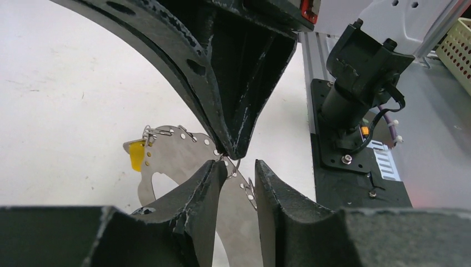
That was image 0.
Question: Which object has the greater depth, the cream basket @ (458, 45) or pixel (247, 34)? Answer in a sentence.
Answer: The cream basket @ (458, 45) lies farther out.

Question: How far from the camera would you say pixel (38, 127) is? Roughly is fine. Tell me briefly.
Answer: Maybe 305 mm.

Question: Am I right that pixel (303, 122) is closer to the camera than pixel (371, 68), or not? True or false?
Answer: False.

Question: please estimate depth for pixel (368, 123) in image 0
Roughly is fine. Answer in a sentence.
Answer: The camera is 390 mm from pixel (368, 123) in image 0.

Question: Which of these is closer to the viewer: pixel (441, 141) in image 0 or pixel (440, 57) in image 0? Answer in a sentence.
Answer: Pixel (441, 141) in image 0 is the nearer one.

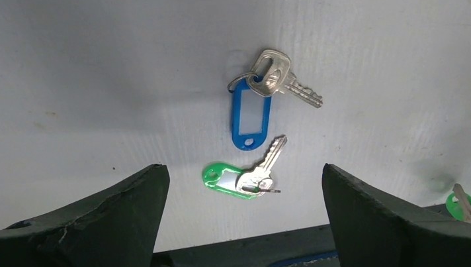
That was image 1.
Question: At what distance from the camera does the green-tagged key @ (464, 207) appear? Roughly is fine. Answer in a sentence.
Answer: It's 229 mm away.

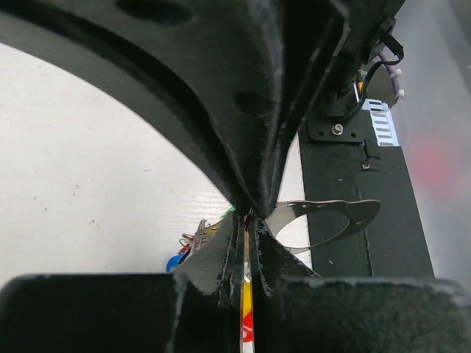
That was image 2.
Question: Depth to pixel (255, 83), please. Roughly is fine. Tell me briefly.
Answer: About 61 mm from the camera.

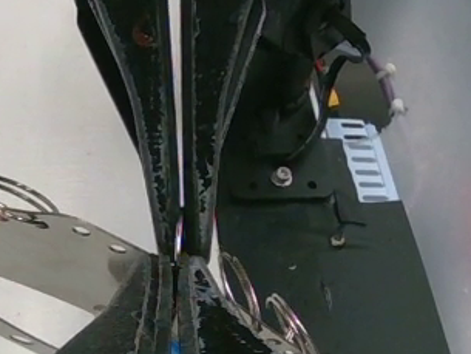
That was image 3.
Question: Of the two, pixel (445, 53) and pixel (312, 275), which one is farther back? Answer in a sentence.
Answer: That would be pixel (445, 53).

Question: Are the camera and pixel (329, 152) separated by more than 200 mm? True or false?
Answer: True.

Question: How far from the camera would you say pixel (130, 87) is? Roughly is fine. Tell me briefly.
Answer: Somewhere near 139 mm.

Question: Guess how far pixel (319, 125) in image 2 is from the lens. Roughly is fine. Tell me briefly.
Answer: Maybe 376 mm.

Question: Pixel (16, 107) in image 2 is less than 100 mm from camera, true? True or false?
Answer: False.

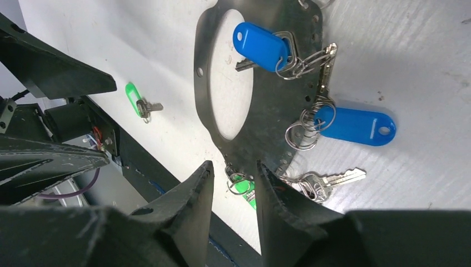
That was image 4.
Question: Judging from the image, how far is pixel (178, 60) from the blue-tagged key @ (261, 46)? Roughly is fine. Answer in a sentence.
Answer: I'd say 107 mm.

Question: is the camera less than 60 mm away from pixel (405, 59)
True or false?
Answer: False.

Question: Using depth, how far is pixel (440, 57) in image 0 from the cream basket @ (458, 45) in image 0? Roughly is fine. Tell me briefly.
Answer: Estimated: 42 mm.

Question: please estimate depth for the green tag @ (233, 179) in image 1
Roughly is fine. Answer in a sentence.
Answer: That's 204 mm.

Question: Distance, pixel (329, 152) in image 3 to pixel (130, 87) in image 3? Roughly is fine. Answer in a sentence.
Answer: It comes to 338 mm.

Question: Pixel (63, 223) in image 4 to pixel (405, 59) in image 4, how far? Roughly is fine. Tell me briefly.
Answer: 156 mm or so.

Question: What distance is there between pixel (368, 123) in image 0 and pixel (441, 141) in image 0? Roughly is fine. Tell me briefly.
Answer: About 129 mm apart.

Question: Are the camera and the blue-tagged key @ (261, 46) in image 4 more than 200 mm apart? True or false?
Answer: False.

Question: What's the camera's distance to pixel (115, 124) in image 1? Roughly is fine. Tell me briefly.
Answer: Estimated at 166 mm.

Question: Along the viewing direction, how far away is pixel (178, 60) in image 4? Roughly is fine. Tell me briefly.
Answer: Roughly 240 mm from the viewpoint.

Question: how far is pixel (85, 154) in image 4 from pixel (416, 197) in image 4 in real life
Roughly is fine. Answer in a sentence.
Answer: It comes to 221 mm.

